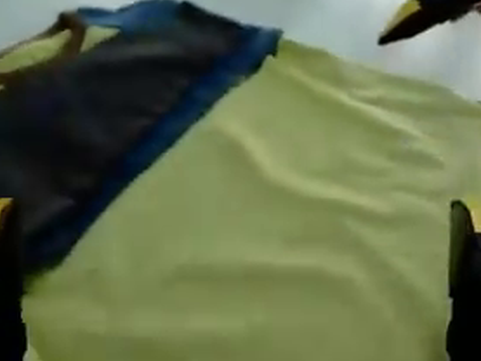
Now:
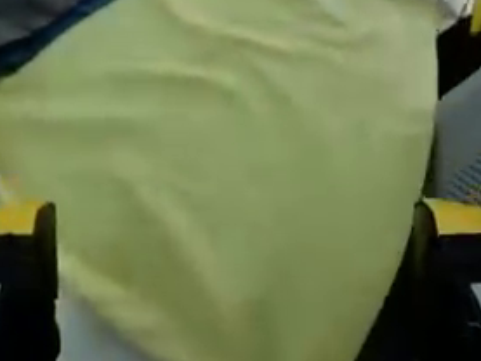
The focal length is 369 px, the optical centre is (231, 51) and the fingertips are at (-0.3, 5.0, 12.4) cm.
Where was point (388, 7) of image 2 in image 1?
[472, 129]
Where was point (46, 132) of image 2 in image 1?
[114, 358]
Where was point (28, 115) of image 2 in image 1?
[85, 329]
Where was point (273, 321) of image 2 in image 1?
out of view
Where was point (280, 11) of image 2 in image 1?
[368, 151]
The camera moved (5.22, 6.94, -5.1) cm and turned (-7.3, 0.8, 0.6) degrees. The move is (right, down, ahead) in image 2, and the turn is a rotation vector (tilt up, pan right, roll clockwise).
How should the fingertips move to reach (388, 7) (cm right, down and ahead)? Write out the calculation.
Match in image 1: (472, 129)
Lens distortion: too large to triangulate
Depth by eye ≈ 31.7 cm
Right of the camera ≈ 14.4 cm
Down from the camera ≈ -4.0 cm
Offset = (right, down, depth) - fingertips = (14.4, -4.0, 31.7) - (-0.3, 5.0, 12.4) = (14.7, -9.0, 19.3) cm
Between the fingers? no
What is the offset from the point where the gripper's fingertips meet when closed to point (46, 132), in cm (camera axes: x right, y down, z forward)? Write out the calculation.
Match in image 1: (114, 358)
Lens distortion: too large to triangulate
Depth by eye ≈ 17.3 cm
Right of the camera ≈ -9.8 cm
Down from the camera ≈ 4.3 cm
Offset = (right, down, depth) - fingertips = (-9.8, 4.3, 17.3) - (-0.3, 5.0, 12.4) = (-9.5, -0.7, 4.9) cm
Between the fingers? no
